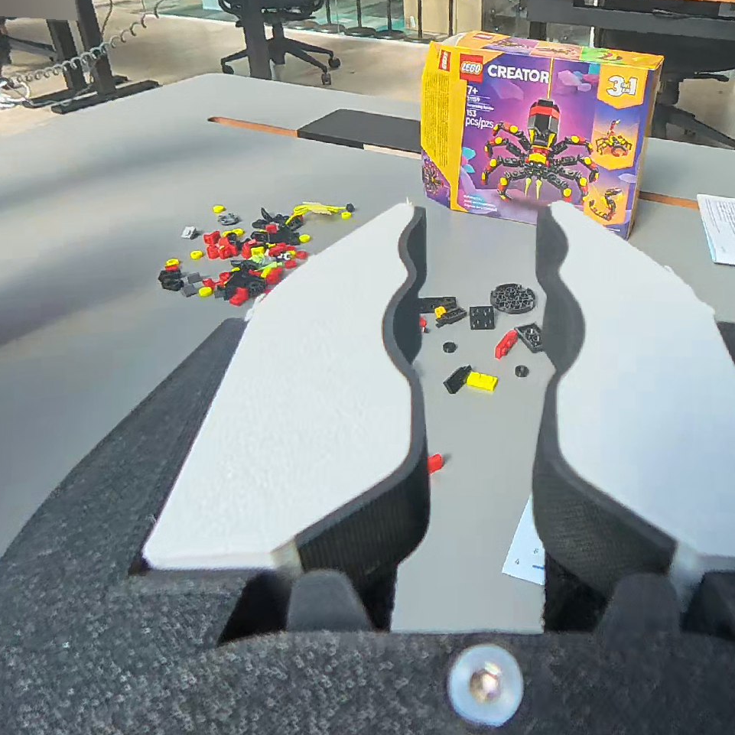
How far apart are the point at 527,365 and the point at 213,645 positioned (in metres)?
0.323

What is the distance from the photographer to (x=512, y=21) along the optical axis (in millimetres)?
3856

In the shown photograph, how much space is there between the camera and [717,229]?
460mm

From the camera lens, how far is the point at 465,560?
0.913 feet

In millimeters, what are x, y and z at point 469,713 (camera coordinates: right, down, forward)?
(9, 27, 54)

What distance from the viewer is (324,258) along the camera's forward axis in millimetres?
109

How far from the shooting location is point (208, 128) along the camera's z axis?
0.722 m

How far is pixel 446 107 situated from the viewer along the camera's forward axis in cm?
47.6

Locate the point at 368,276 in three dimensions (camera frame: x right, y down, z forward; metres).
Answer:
(0.001, -0.016, 0.103)

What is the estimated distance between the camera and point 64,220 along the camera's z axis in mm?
558

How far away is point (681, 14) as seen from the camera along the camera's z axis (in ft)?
4.709

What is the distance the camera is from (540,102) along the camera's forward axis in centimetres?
42.8

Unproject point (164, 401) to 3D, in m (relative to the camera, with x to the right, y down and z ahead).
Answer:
(-0.024, 0.003, 0.087)

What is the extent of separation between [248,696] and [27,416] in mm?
360
